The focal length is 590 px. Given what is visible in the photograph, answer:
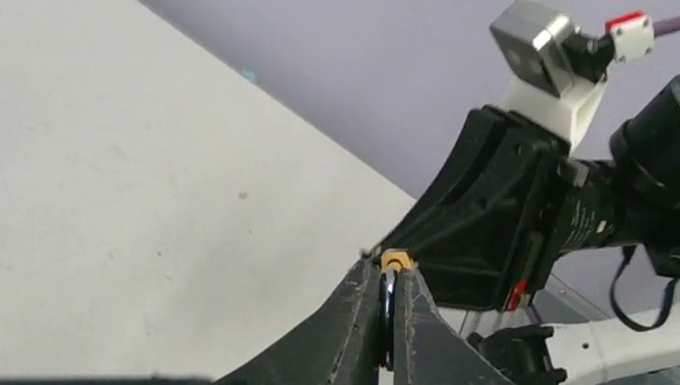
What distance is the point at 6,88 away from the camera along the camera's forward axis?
69.4cm

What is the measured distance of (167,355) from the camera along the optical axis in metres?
0.576

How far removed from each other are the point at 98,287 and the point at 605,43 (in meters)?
0.506

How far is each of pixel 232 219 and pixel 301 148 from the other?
0.553 ft

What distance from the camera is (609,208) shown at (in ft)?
1.058

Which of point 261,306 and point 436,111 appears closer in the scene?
point 261,306

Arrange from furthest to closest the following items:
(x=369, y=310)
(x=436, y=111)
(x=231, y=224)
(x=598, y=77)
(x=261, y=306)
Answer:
(x=436, y=111) → (x=231, y=224) → (x=261, y=306) → (x=598, y=77) → (x=369, y=310)

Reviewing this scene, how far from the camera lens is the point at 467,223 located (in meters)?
0.292

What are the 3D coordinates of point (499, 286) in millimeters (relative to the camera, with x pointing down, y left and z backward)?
(50, -86, -309)

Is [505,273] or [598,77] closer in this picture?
[598,77]

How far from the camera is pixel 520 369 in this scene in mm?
551

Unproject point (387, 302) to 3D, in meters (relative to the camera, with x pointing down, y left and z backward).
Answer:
(0.024, -0.011, -0.131)

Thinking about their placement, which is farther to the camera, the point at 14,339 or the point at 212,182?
the point at 212,182

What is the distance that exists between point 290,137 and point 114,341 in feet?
1.216

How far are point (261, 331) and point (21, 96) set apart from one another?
37.2 centimetres

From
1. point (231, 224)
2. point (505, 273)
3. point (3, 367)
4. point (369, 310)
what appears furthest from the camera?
point (231, 224)

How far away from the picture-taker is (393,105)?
2.789 feet

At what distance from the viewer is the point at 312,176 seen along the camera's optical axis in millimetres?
801

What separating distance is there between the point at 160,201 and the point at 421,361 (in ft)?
2.076

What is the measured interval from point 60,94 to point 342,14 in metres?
0.358

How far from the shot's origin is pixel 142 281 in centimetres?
61.3

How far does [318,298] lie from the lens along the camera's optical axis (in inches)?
26.97

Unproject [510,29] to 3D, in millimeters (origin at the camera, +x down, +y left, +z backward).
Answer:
(-79, -83, -282)
